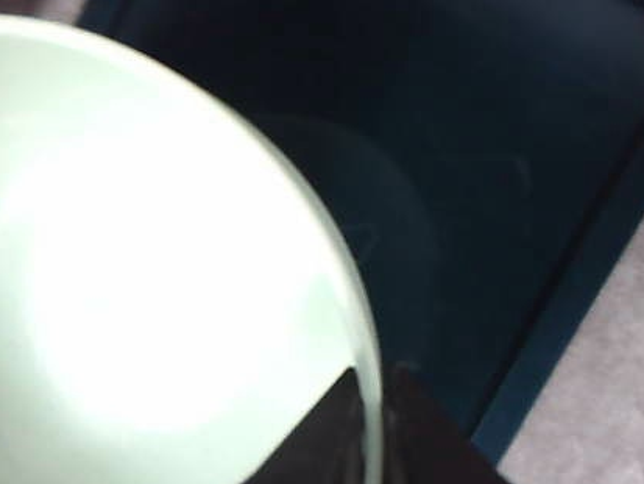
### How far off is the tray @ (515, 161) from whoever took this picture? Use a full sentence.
By my estimate, the tray @ (515, 161) is 18.2 cm from the camera.

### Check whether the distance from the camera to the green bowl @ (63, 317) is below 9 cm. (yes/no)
No

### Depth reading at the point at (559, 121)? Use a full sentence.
From the lens, the point at (559, 121) is about 17.9 cm away.

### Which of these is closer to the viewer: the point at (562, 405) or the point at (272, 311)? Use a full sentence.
Comparing how far the point at (562, 405) and the point at (272, 311) are from the camera, the nearer is the point at (272, 311).

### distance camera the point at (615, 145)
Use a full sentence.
Along the camera's viewing axis, the point at (615, 145) is 17.6 cm out.

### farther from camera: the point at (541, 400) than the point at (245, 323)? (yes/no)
Yes

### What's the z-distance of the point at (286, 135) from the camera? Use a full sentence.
By my estimate, the point at (286, 135) is 19.4 cm from the camera.

